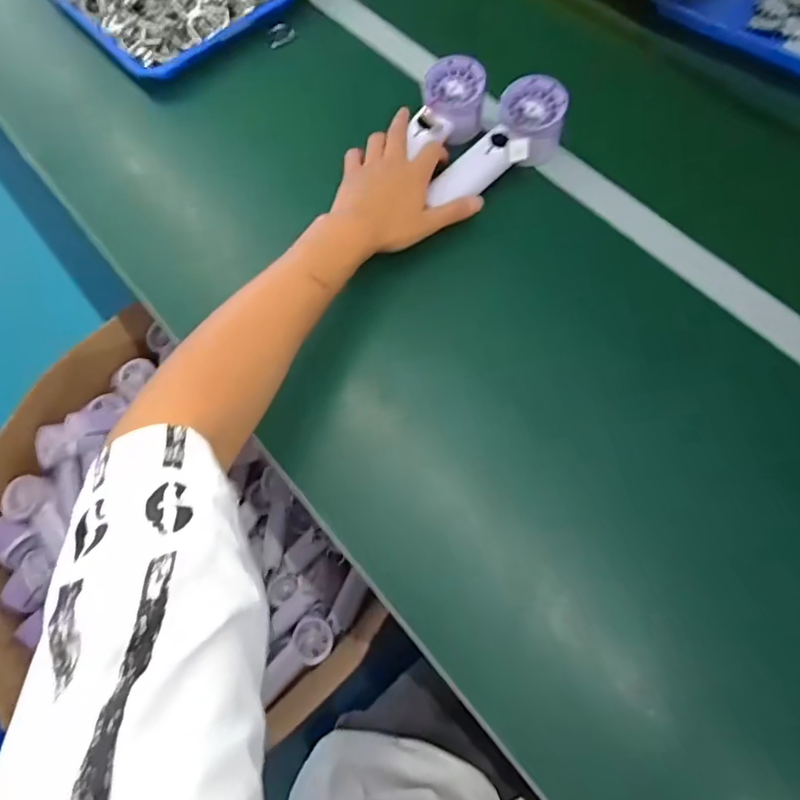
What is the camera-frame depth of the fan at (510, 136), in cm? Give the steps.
Opposite edges: (542, 74), (437, 207)
Physical span across the line of sight ≈ 17.5 cm
Span in the image = √((542 − 437)² + (207 − 74)²) = 169 px
Focal length ≈ 520 px
Distance = focal length × physical span ÷ span in the image = 520 × 17.5 ÷ 169 = 53.8 cm
